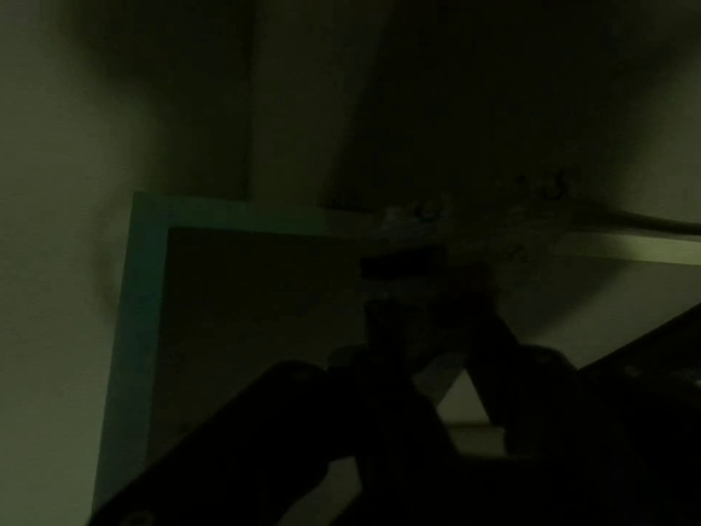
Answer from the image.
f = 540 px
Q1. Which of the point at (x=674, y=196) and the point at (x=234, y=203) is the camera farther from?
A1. The point at (x=674, y=196) is the farther one.

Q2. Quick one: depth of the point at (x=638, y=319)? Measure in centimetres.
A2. Somewhere near 31.0 cm.

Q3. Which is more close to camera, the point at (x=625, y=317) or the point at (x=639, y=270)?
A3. I'd say the point at (x=639, y=270).

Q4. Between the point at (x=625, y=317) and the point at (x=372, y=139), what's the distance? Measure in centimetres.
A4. My estimate is 20.1 cm.

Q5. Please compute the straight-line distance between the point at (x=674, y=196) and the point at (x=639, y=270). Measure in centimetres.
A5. 4.1 cm or so.

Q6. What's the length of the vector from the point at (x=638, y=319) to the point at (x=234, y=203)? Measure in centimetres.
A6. Around 24.1 cm.

